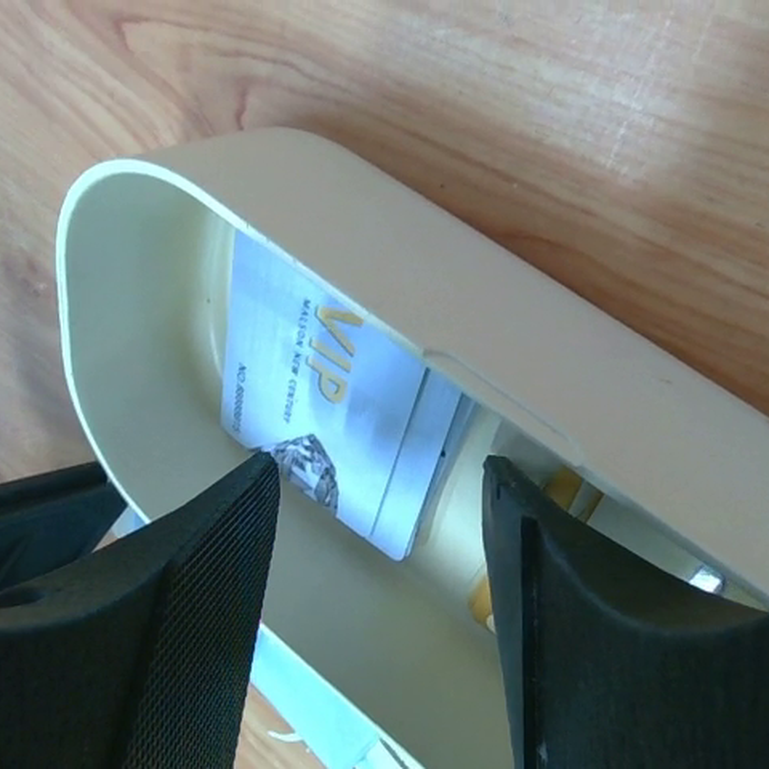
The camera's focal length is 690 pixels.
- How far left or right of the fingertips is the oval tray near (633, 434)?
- Close to 3.7 cm right.
